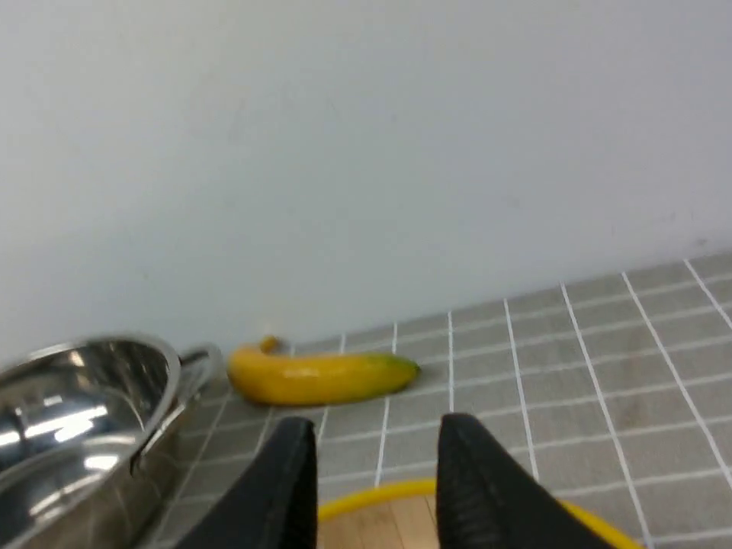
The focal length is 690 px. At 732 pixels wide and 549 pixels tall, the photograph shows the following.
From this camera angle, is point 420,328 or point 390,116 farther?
point 420,328

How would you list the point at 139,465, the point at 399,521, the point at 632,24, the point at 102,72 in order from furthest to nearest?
the point at 102,72 > the point at 632,24 > the point at 139,465 > the point at 399,521

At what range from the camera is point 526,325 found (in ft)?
1.826

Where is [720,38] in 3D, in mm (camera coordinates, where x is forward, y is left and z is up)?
(503, -252, 168)

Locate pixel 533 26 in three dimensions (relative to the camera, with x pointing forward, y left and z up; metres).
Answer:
(0.511, -0.121, 0.180)

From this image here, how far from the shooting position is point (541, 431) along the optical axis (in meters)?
0.437

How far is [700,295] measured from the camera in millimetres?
523

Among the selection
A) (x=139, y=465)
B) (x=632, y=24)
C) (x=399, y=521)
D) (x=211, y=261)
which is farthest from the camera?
(x=211, y=261)

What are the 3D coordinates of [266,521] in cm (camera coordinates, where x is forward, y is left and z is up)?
(8.1, 1.2, -2.9)

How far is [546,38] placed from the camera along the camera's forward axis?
514mm

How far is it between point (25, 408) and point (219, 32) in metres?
0.351

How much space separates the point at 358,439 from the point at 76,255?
1.076 ft

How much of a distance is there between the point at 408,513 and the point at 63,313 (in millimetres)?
457

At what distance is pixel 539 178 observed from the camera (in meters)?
0.561

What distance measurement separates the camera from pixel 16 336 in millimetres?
677

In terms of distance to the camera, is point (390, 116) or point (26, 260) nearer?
point (390, 116)

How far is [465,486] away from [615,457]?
0.337m

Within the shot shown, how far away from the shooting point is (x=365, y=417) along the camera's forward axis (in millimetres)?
507

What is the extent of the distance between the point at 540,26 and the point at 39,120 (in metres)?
0.408

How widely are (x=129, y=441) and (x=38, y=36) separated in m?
0.329

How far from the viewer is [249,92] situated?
1.809 feet

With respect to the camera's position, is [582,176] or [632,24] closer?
[632,24]

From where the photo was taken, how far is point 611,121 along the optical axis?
536 mm
